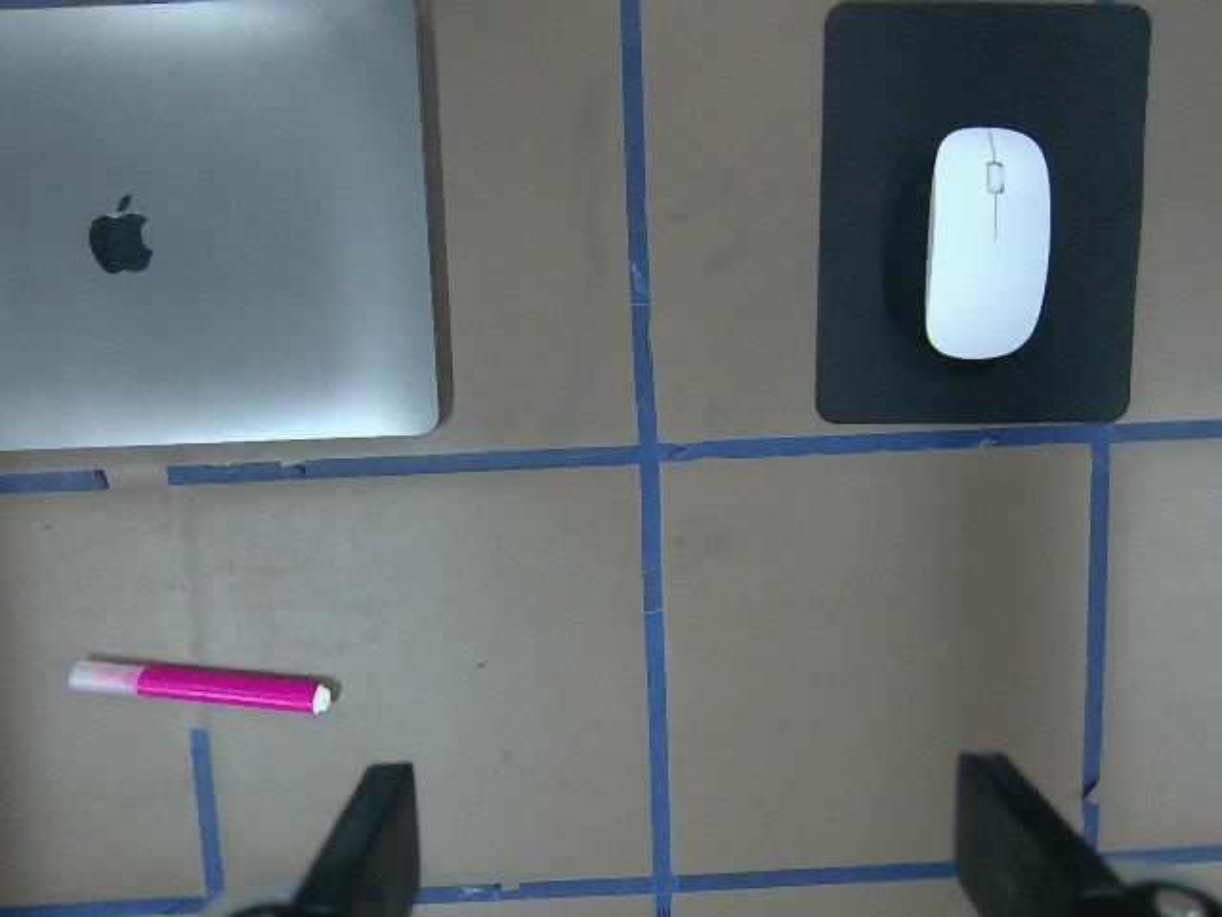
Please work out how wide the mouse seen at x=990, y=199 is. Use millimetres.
60 millimetres
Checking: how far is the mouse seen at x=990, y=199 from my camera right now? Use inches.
17.0 inches
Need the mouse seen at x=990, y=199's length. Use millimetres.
113 millimetres
